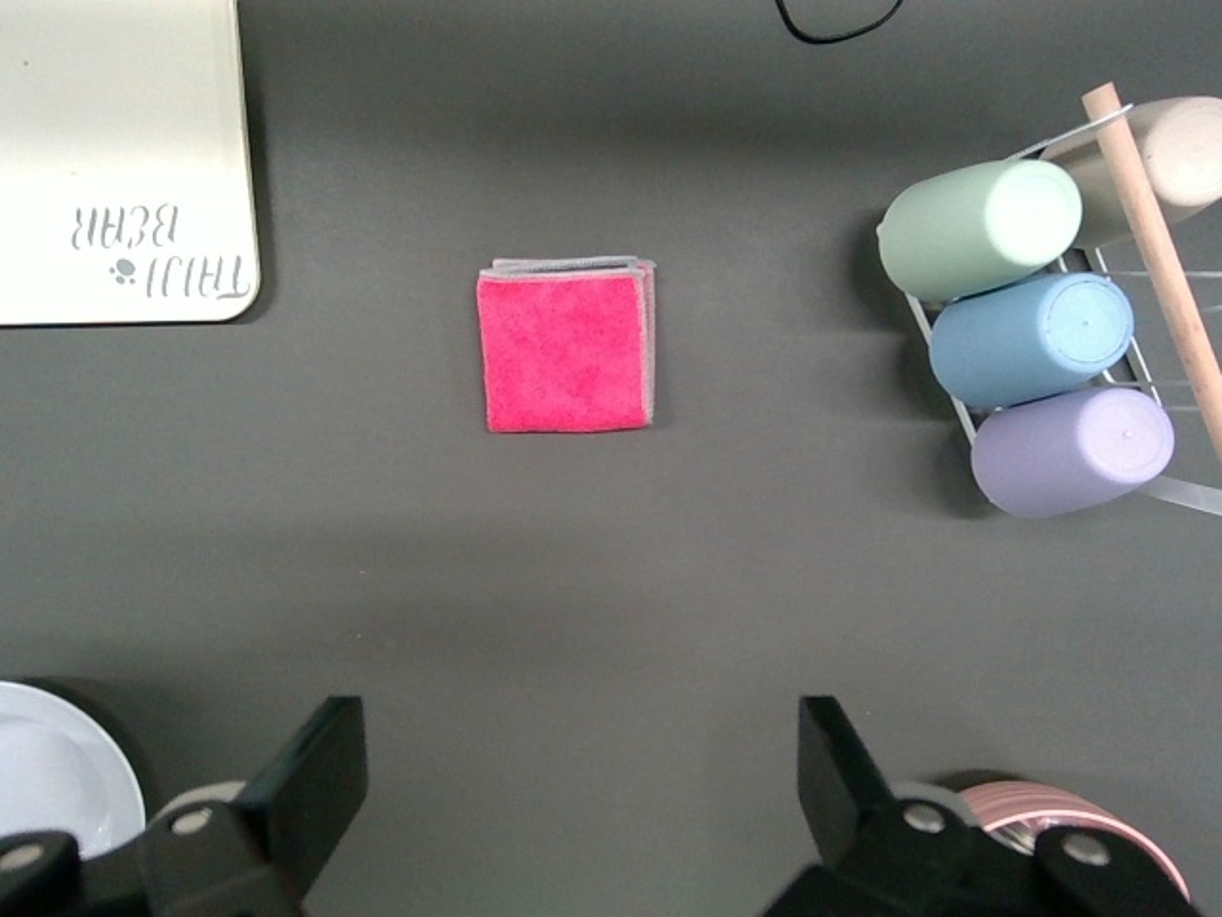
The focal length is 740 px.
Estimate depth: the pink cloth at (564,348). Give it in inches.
Its depth is about 20.7 inches.
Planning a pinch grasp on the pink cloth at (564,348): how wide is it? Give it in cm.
The pink cloth at (564,348): about 12.2 centimetres.
